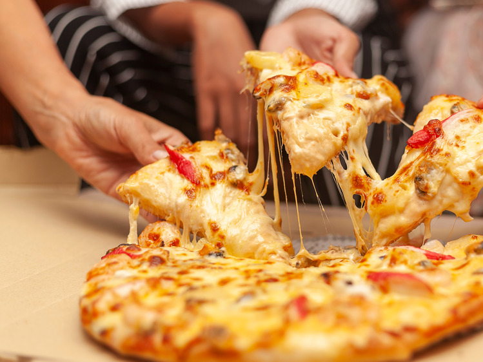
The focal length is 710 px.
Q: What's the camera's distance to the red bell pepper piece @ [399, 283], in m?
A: 0.411 meters
